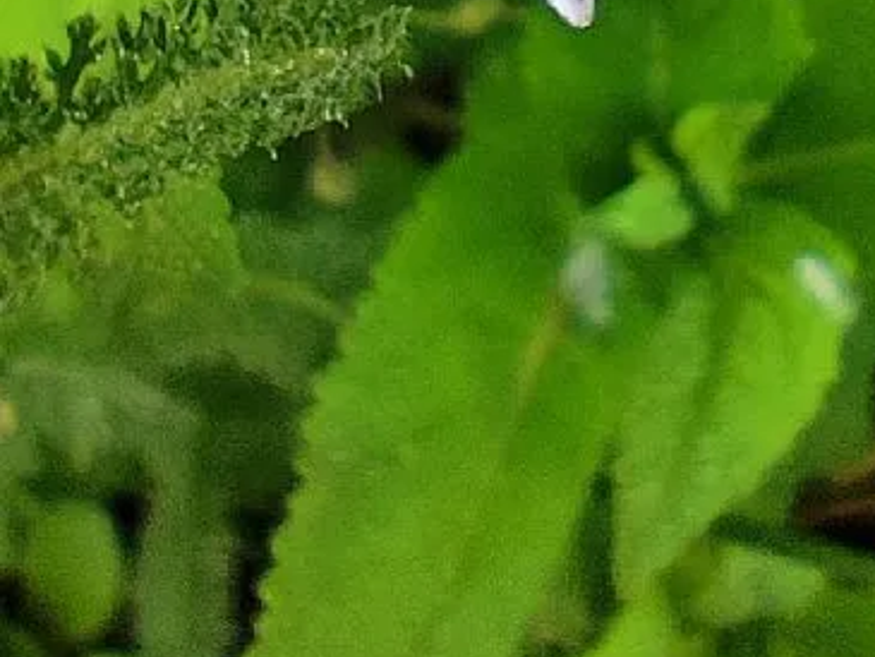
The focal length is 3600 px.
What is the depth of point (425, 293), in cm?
10.9
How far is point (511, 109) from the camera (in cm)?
11.4
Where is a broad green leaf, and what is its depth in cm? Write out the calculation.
Pixel: (727, 380)
Edge pixels: (626, 591), (804, 217)
Apparent size = sqrt((804 - 626)**2 + (591 - 217)**2) = 414 px
Actual size ~ 1.2 cm
Distance = focal length * actual size / apparent size = 3600 * 1.2 / 414 = 10.4 cm
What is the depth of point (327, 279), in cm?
11.8
